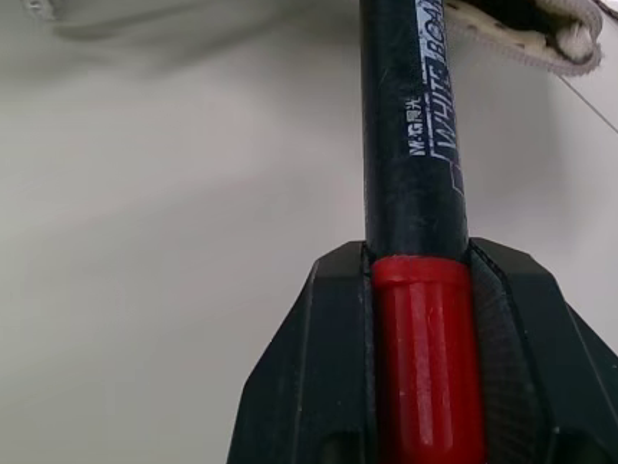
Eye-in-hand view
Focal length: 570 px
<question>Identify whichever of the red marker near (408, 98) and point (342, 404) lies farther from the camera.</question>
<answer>The red marker near (408, 98) sits farther back.</answer>
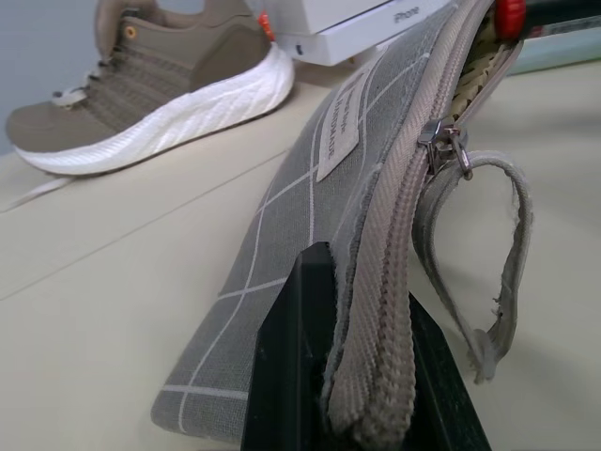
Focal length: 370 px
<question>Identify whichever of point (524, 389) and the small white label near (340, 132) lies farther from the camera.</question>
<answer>The small white label near (340, 132) sits farther back.</answer>
